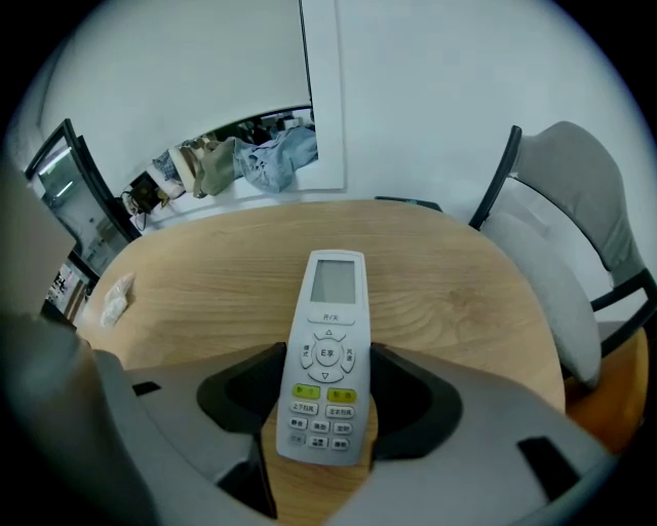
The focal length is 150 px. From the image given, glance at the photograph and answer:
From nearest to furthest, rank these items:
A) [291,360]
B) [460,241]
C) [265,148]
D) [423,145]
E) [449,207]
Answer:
[291,360] < [460,241] < [423,145] < [265,148] < [449,207]

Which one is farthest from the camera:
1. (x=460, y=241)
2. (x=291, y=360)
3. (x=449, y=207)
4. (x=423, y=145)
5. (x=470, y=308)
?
(x=449, y=207)

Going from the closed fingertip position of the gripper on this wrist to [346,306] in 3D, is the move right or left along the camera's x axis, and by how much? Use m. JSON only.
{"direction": "right", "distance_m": 0.020}

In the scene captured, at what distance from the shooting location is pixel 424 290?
135 millimetres

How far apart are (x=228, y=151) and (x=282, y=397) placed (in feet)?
2.63

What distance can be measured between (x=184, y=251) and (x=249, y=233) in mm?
124

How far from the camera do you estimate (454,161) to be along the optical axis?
46.5cm

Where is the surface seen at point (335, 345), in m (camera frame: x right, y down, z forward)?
(0.004, 0.052, 0.094)

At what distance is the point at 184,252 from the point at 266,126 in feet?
3.67

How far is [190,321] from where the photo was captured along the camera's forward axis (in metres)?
0.13

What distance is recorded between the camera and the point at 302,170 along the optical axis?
0.56m

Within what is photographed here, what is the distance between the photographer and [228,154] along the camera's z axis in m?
0.50

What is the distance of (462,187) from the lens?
1.780 ft

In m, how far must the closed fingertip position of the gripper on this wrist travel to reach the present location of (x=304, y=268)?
0.08

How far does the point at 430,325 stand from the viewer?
114 millimetres

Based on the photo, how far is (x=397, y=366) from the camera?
0.06 metres

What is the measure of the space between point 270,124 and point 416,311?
1335 mm

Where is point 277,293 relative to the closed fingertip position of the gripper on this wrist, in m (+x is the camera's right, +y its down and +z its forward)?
(-0.042, -0.026, 0.039)

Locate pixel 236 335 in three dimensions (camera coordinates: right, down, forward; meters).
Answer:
(-0.082, 0.062, 0.120)

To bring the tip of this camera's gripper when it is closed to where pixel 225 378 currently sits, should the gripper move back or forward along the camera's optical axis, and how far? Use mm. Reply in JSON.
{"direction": "back", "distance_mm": 59}

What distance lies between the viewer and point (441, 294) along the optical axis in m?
0.13

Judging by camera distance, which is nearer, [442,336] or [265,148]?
[442,336]

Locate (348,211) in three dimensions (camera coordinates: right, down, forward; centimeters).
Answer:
(3.0, -8.1, 22.1)

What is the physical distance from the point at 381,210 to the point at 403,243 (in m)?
0.07

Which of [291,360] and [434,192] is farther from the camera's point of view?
[434,192]

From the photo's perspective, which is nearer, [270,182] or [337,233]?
[337,233]

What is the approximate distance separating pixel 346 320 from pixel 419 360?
0.05 meters
